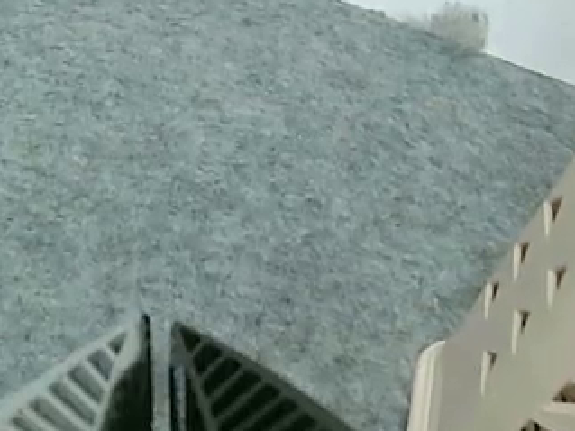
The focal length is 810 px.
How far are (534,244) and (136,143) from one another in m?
0.152

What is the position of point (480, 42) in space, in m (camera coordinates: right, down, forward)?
(0.099, -0.089, 0.423)

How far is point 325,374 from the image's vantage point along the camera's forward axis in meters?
0.256

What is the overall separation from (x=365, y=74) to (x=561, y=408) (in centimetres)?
22.0

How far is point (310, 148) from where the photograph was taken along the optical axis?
33.1 cm

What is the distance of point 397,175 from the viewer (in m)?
0.335

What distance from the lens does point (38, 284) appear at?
24.6cm

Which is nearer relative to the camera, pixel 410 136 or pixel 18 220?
pixel 18 220

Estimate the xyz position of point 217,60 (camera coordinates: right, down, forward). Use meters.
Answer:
(-0.031, -0.068, 0.354)

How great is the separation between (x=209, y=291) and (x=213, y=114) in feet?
0.298

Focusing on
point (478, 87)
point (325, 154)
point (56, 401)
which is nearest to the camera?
point (56, 401)

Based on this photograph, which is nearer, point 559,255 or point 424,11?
point 559,255

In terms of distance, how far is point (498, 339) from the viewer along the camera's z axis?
8.56 inches

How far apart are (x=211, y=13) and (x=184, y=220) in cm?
13.5

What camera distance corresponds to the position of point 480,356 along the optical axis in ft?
0.745

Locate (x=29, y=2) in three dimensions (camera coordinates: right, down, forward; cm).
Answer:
(-11.0, -9.1, 34.2)

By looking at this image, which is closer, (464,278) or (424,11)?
(464,278)

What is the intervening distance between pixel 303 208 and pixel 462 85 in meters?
0.135

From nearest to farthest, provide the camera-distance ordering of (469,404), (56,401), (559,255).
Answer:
(56,401)
(559,255)
(469,404)

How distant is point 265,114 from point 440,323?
11.3 centimetres

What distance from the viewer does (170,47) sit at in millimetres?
350

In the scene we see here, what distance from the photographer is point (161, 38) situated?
35.2 cm

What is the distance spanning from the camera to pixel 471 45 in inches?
16.72
